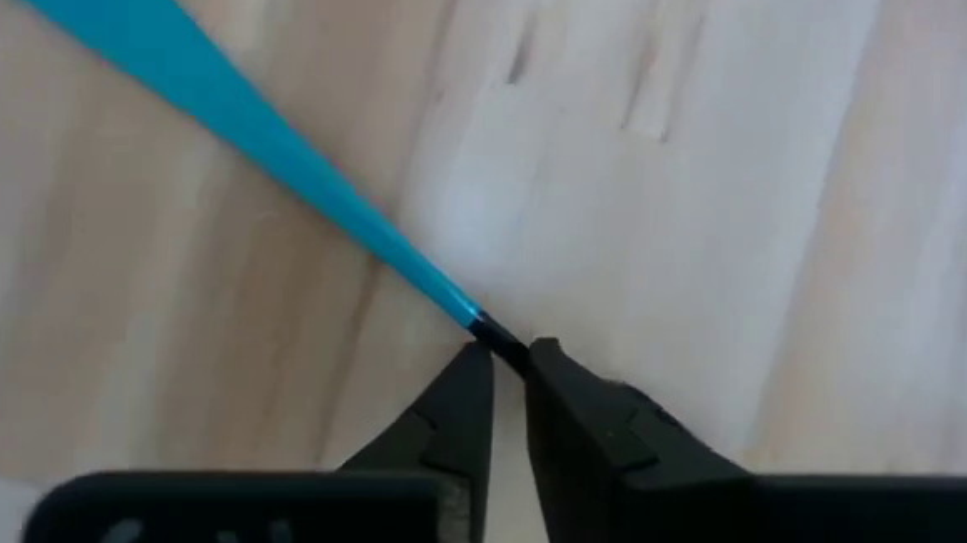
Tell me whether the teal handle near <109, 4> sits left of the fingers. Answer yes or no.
yes
